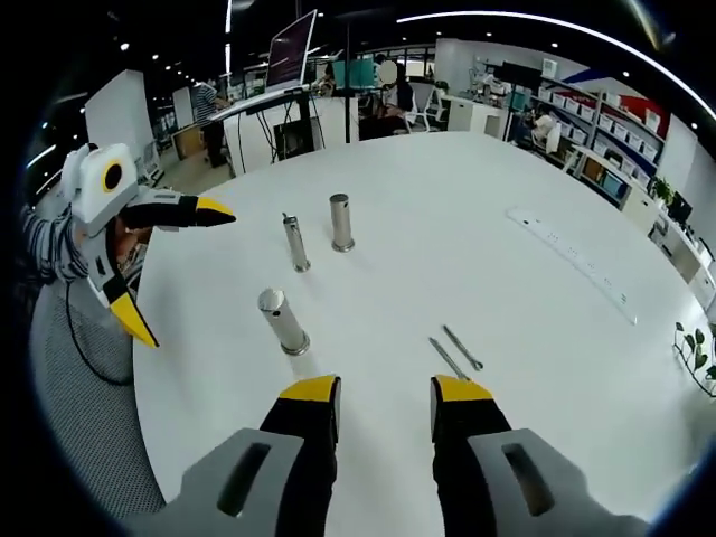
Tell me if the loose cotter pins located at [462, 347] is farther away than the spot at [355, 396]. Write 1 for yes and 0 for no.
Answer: 1
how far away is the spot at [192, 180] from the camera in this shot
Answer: 235.4 cm
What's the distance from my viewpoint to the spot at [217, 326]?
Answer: 19.6 cm
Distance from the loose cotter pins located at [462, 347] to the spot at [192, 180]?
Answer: 357.9 cm
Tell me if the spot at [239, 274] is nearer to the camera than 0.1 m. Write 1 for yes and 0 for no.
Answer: 0
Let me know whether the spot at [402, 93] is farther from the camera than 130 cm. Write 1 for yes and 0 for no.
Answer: 1
